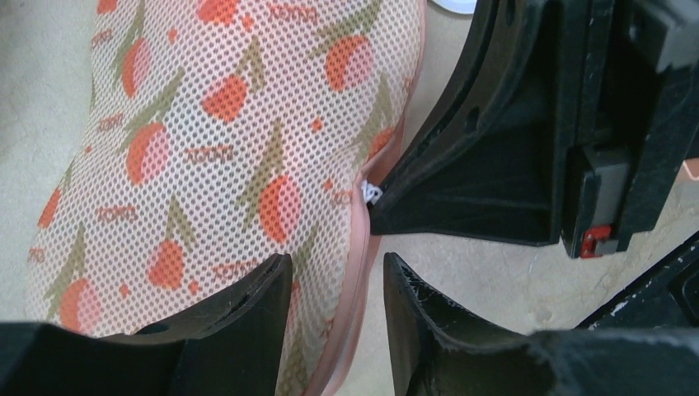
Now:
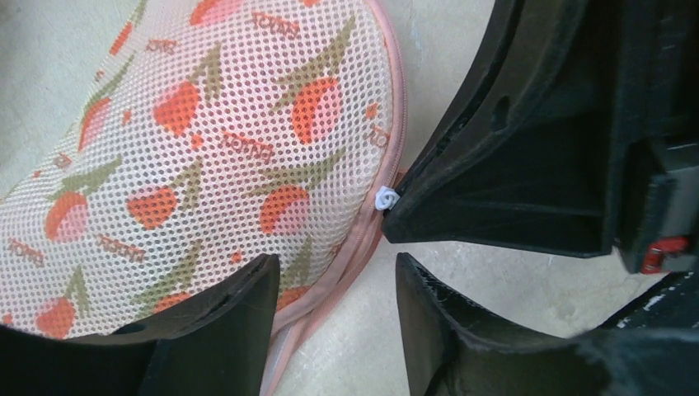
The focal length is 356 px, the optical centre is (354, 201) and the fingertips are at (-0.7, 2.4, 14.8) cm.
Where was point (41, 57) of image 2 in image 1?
[44, 53]
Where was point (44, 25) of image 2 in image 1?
[49, 22]
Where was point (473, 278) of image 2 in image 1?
[461, 284]
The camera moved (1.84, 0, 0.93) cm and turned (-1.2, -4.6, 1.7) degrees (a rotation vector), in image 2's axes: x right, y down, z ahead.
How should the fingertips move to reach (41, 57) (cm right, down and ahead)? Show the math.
In image 1: (44, 53)
Lens distortion: small
With the camera's turn undone = (44, 53) rotated by (1.2, 4.6, -1.7) degrees = (85, 62)
Shift in x = 85 - 41 = 44 px
Pixels from centre = 85 - 354 = -269 px
Depth = (focal length * move right - pixels from centre * move ahead) / shift = (356 * 1.84 - (-269) * 0.93) / 44 = (655.04 - (-250.17)) / 44 = 905.21 / 44 = 20.6 cm
Right of the camera: about -18.3 cm
Down from the camera: about -8.5 cm
From the fingertips = (right, down, depth) - fingertips = (-18.3, -8.5, 20.6) - (-0.7, 2.4, 14.8) = (-17.6, -10.9, 5.8) cm
Is that point where the fingertips would close? no
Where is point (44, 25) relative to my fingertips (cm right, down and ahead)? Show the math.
In image 1: (49, 22)
Lens distortion: small
With the camera's turn undone = (49, 22) rotated by (1.2, 4.6, -1.7) degrees = (88, 32)
Shift in x = 88 - 44 = 44 px
Pixels from centre = 88 - 354 = -266 px
Depth = (focal length * move right - pixels from centre * move ahead) / shift = (356 * 1.84 - (-266) * 0.93) / 44 = (655.04 - (-247.38)) / 44 = 902.42 / 44 = 20.5 cm
Right of the camera: about -18.0 cm
Down from the camera: about -10.2 cm
From the fingertips = (right, down, depth) - fingertips = (-18.0, -10.2, 20.5) - (-0.7, 2.4, 14.8) = (-17.3, -12.6, 5.7) cm
Is that point where the fingertips would close? no
